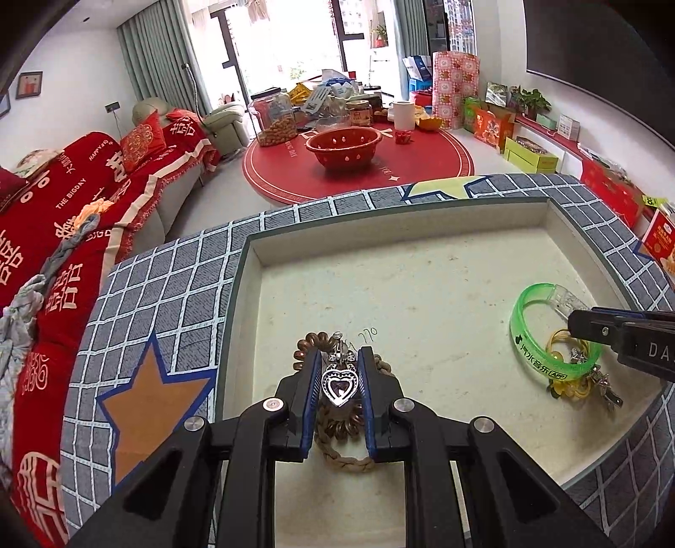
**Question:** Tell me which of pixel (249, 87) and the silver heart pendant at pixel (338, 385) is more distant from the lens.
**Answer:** I'd go with pixel (249, 87).

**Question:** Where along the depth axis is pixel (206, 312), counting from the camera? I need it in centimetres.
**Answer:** The depth is 20.2 cm.

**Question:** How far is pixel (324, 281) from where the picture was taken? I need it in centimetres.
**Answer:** The camera is 19.9 cm from pixel (324, 281).

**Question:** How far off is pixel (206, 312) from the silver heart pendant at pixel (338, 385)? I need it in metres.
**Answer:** My estimate is 0.143 m.

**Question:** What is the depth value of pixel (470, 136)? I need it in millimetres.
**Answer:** Somewhere near 1778 mm.

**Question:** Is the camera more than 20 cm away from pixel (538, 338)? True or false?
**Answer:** false

